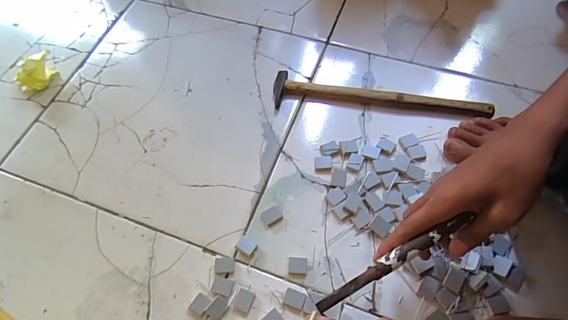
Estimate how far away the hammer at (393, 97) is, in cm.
55.7
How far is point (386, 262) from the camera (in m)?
0.33
